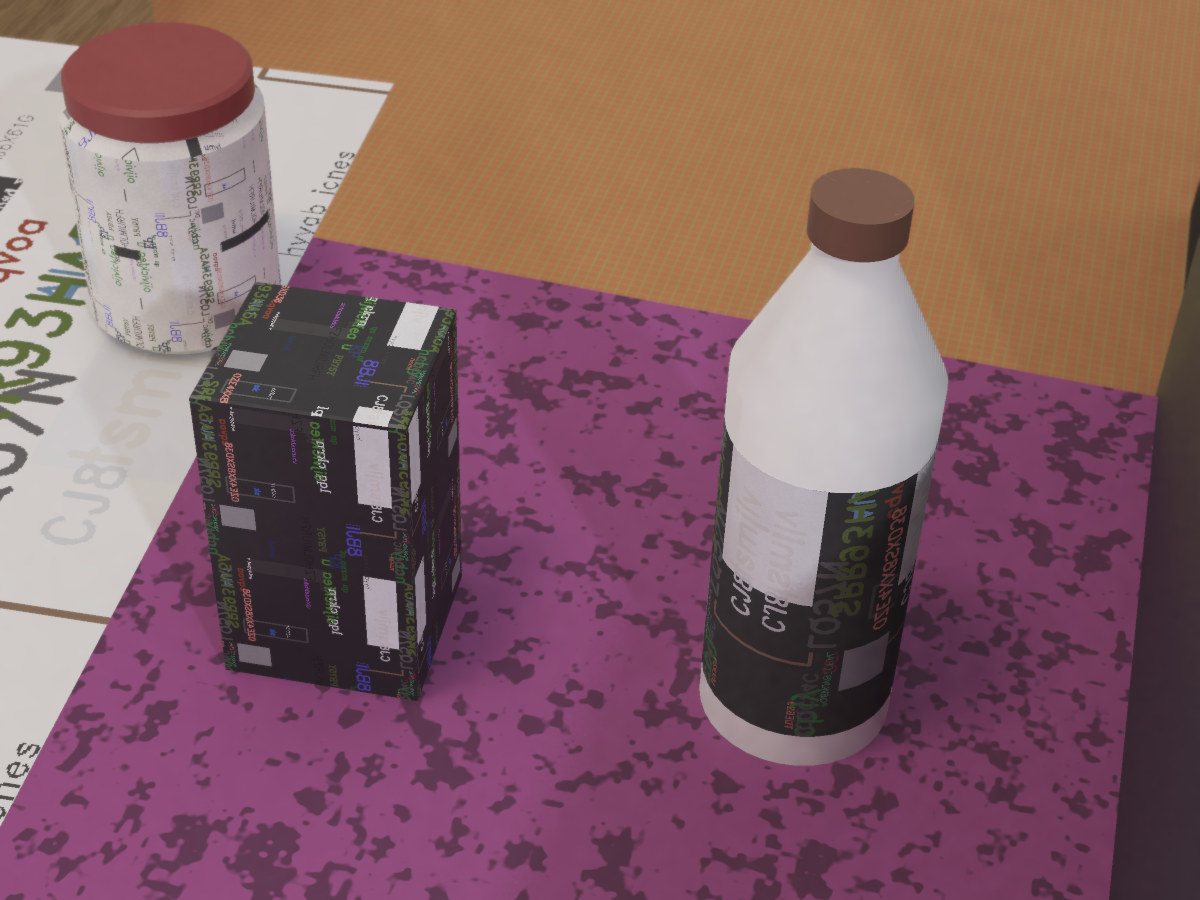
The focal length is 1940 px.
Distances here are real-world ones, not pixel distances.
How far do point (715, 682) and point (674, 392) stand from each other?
0.189 metres

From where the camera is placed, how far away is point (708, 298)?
2.089m

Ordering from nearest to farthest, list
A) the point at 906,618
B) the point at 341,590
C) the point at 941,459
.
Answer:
1. the point at 341,590
2. the point at 906,618
3. the point at 941,459

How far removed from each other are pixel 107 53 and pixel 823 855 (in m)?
0.431

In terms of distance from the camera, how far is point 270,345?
63.6 centimetres

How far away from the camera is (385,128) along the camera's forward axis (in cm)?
233.8

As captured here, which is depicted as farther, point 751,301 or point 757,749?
point 751,301

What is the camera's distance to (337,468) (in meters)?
0.622

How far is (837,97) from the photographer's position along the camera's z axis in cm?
242.8

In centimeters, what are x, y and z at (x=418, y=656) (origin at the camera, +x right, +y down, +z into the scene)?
(-6.3, 7.2, 67.6)

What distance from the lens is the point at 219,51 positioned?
79.6 centimetres

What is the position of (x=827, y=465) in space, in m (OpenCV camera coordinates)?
(0.068, 0.005, 0.583)

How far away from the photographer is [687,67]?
8.119ft

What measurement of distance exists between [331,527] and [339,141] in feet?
1.254

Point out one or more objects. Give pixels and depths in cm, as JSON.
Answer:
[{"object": "box", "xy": [332, 487], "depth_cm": 62.8}]

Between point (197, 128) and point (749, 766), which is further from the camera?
point (197, 128)

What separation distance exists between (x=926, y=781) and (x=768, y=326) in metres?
0.182

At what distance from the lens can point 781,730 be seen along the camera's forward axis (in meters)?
0.660
